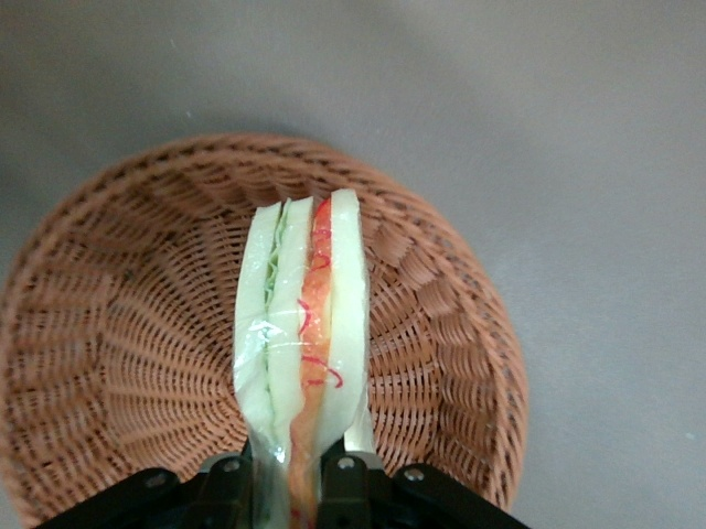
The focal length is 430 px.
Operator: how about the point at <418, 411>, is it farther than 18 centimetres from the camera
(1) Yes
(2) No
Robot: (1) Yes
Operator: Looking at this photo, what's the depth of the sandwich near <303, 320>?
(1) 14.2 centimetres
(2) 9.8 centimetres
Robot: (1) 14.2 centimetres
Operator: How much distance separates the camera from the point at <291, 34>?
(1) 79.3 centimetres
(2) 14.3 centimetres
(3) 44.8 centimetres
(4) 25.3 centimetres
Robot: (4) 25.3 centimetres
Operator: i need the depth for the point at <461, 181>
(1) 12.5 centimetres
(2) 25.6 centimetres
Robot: (2) 25.6 centimetres
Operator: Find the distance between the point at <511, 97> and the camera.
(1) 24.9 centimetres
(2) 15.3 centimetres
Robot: (1) 24.9 centimetres
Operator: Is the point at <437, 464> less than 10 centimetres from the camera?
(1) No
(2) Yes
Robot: (1) No
